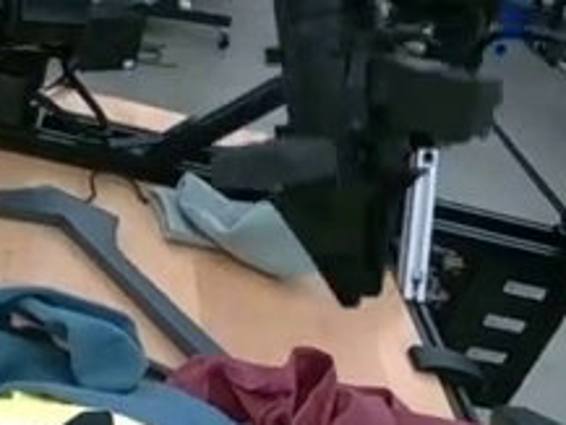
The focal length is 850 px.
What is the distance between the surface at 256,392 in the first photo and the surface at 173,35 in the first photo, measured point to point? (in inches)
148.3 inches
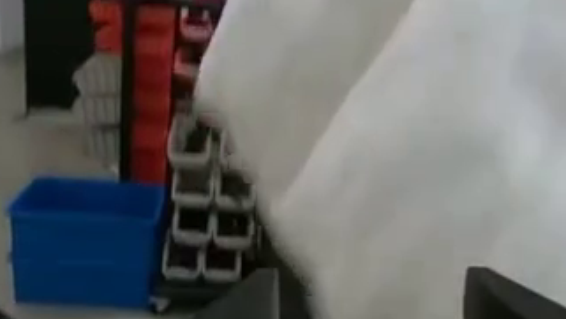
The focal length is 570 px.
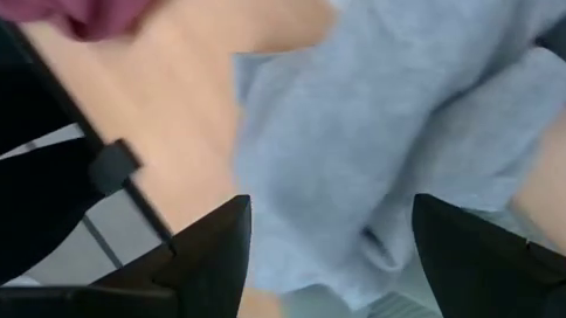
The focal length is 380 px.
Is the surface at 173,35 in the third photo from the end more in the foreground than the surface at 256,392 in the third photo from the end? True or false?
false
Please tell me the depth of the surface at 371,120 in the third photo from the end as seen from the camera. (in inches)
17.4 inches
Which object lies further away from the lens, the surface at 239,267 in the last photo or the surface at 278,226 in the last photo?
the surface at 278,226 in the last photo
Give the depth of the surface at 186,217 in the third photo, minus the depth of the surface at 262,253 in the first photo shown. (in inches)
-16.8 inches
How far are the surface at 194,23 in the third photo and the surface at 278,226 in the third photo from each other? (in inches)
4.6 inches
